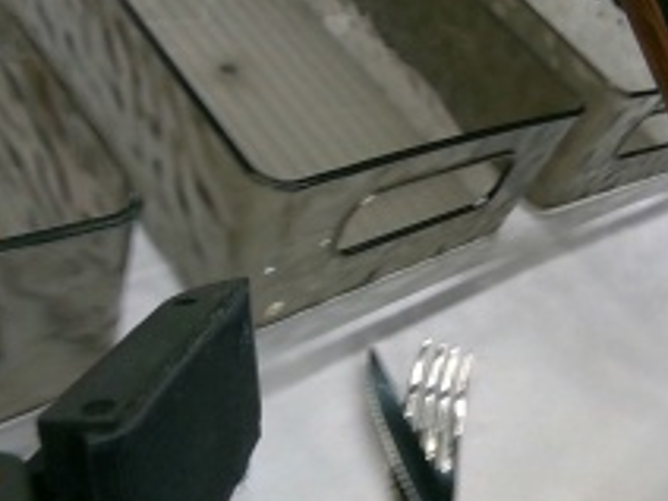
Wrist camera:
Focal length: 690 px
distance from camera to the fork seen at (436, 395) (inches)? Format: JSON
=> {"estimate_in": 9.8}
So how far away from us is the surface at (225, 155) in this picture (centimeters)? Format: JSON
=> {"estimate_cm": 19.2}
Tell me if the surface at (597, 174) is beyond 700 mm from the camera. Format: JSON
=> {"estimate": false}
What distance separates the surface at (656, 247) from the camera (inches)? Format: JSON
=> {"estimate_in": 13.7}
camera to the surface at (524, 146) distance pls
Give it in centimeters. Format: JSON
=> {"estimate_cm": 25.6}
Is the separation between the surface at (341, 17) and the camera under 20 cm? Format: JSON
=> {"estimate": false}
